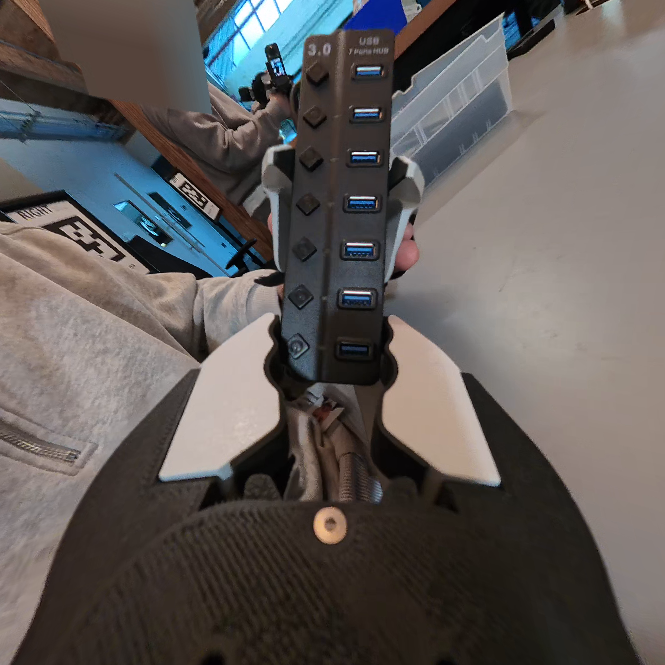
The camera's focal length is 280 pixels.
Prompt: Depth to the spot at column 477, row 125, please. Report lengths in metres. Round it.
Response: 0.39

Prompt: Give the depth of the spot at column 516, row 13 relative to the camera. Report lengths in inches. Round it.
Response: 85

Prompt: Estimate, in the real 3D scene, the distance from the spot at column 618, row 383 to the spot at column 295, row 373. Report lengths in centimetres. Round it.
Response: 15

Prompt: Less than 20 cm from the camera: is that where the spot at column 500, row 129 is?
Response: No

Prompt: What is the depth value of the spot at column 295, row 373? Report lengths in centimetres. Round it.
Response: 12

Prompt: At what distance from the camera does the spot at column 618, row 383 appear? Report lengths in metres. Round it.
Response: 0.13

